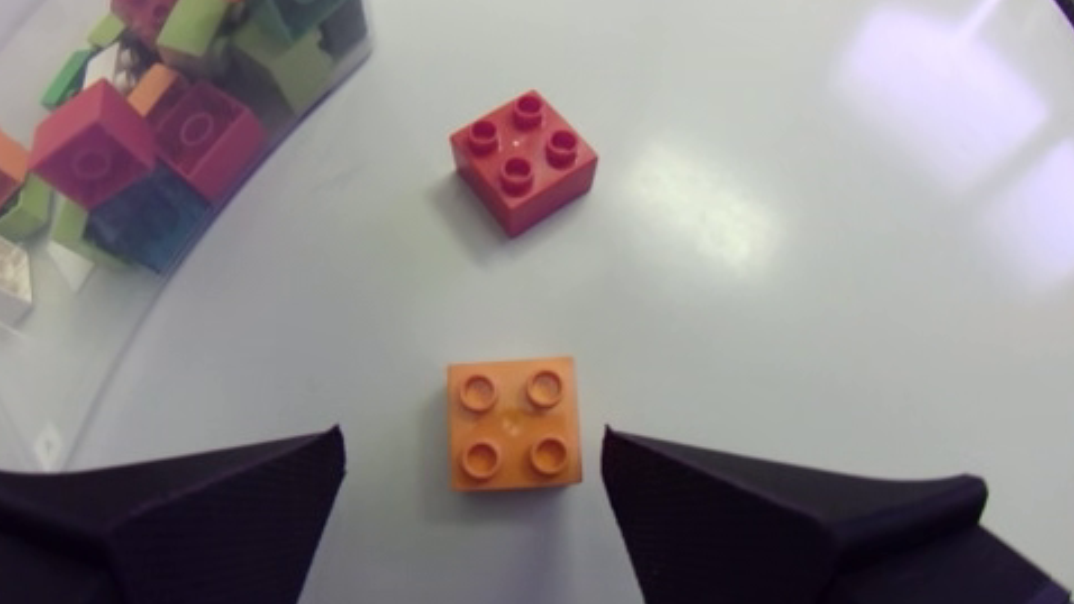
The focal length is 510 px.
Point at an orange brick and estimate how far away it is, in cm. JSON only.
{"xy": [513, 421], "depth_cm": 11.9}
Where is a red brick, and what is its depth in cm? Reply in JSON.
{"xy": [526, 160], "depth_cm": 13.5}
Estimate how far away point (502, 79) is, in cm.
17.0
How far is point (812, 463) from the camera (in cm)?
12.4
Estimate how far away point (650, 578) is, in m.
0.079
